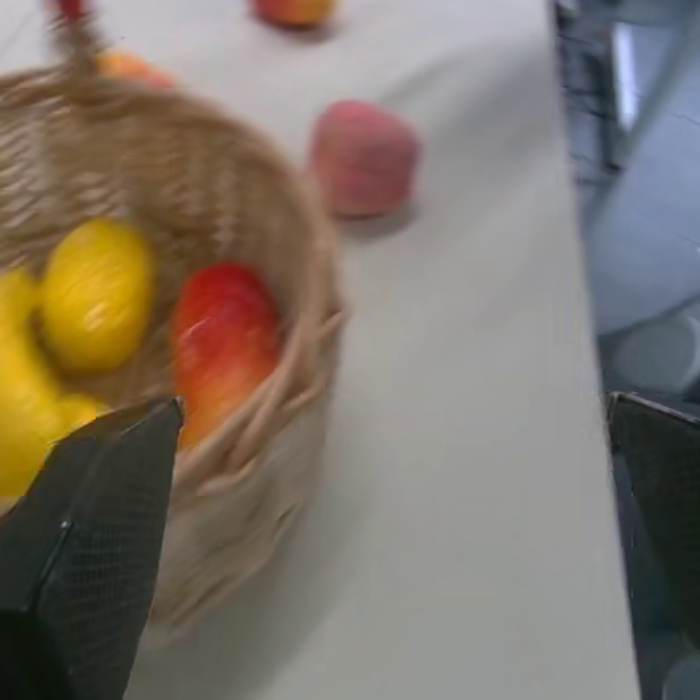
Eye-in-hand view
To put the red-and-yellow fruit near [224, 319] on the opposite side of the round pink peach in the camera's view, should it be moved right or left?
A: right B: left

A

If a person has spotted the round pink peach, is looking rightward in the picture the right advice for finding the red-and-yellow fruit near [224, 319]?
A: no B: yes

A

